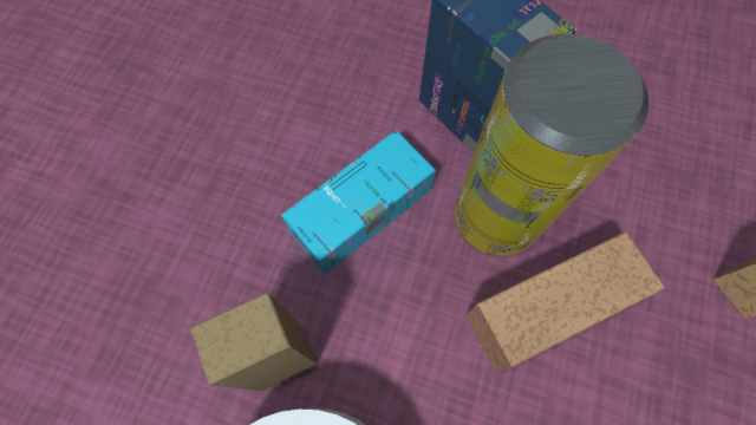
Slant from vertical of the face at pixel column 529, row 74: 90°
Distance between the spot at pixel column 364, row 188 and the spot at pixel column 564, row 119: 128 millimetres
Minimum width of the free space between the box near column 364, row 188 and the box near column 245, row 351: 32 millimetres
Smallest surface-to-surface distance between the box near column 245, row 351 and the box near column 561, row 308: 88 millimetres
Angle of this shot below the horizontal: 69°
